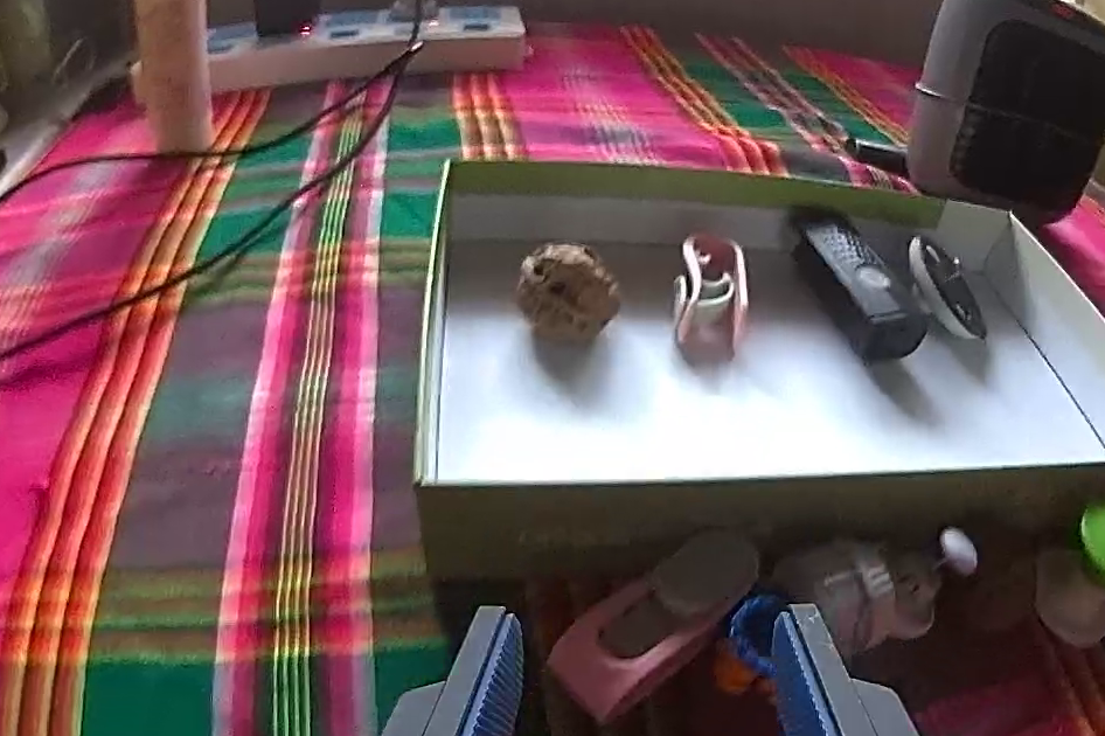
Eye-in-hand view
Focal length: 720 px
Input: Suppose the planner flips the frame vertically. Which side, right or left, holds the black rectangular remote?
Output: Right
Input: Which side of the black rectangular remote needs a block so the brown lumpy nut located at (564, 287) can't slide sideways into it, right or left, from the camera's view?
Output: Left
